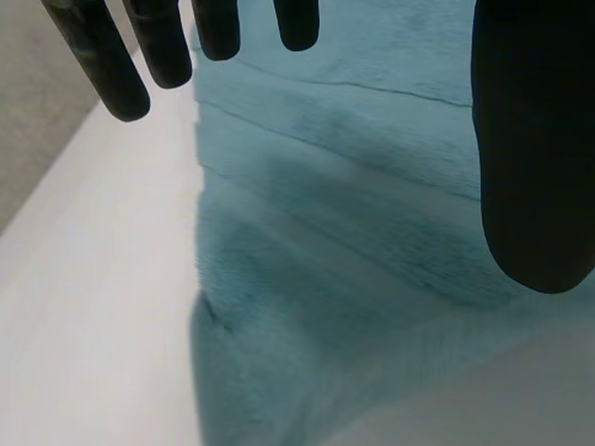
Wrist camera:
**Of the towel at column 376, row 221 and point column 572, row 414, which sits deeper in the scene?**
towel at column 376, row 221

**Which of these is closer to the viewer: point column 134, row 428 or point column 183, row 123?**
point column 134, row 428

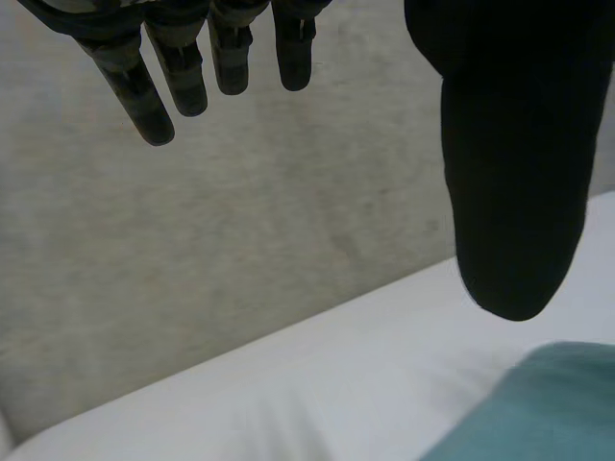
**Of point column 359, row 374 and point column 184, row 230, which sits deeper in the scene?**
point column 184, row 230

**Which of these is closer to the viewer: point column 183, row 293 or point column 301, row 423?**
point column 301, row 423

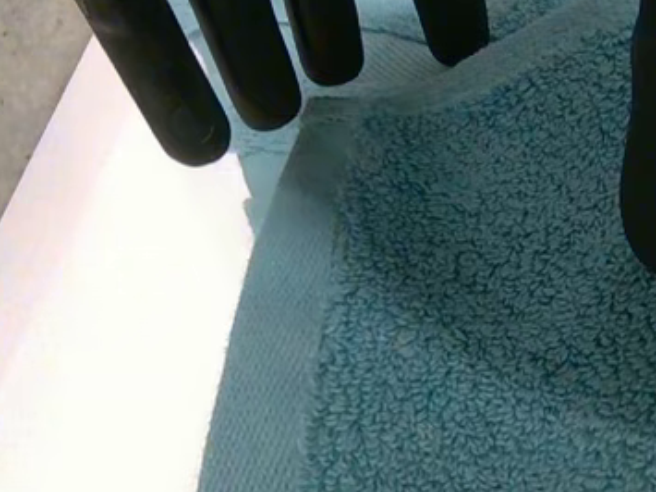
**Of point column 12, row 60 and point column 172, row 315, which sits deeper in the scene?**
point column 12, row 60

**Which of these is closer to the viewer: point column 152, row 428 or point column 119, row 311?**
point column 152, row 428

